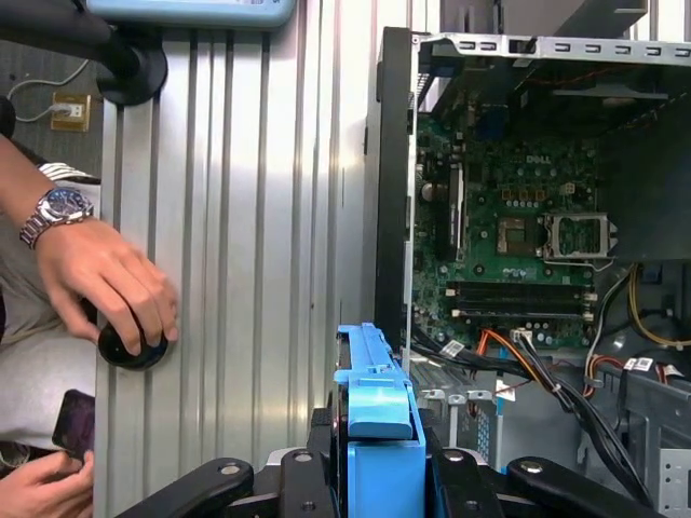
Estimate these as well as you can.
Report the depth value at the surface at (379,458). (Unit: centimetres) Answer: 11.4 centimetres
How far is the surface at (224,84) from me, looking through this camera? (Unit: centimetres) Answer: 47.6 centimetres
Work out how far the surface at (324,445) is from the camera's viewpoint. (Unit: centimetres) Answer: 12.2 centimetres
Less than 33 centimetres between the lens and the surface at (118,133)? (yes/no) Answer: no
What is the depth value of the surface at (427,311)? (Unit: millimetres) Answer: 454 millimetres
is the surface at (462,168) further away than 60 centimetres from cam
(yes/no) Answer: no
